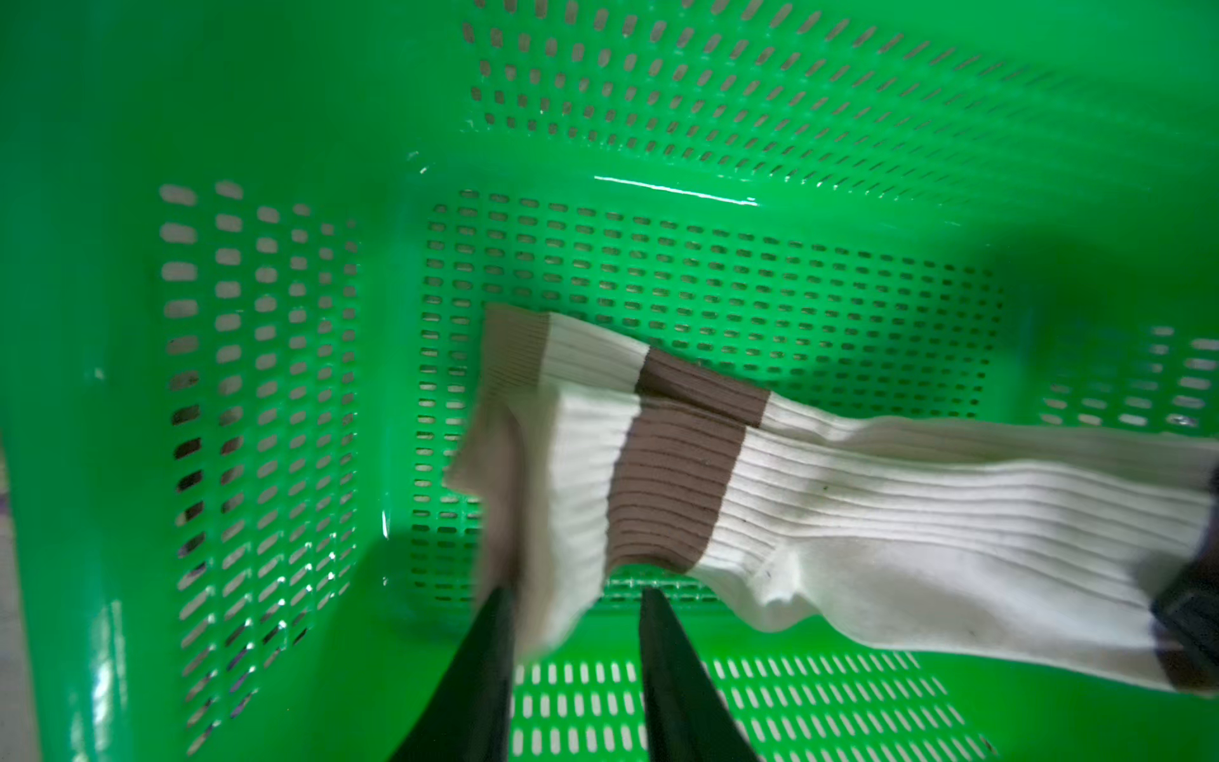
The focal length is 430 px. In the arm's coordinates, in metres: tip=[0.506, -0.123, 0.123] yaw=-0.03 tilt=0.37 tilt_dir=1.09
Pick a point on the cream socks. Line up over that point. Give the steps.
Cream socks: pixel (726, 475)
Going straight down, the gripper lands at: (567, 514)
Offset right in the image ≈ 0.068 m
Offset up in the image ≈ -0.001 m
Image right, in the arm's axes = (cos(yaw), sin(yaw)) = (cos(-0.03), sin(-0.03)) = (1.000, -0.030)
Image up, in the arm's axes = (-sin(yaw), cos(yaw)) = (0.030, 1.000)
Move = offset right × image right + offset up × image up = 0.068 × (1.000, -0.030) + (-0.001) × (0.030, 1.000) = (0.068, -0.003) m
New position = tip + move = (0.506, -0.123) + (0.068, -0.003) = (0.574, -0.126) m
Distance to move = √(0.068² + (-0.003)²) = 0.068 m
Lined up already (within 0.02 m)? 0.068 ≥ 0.02, so no
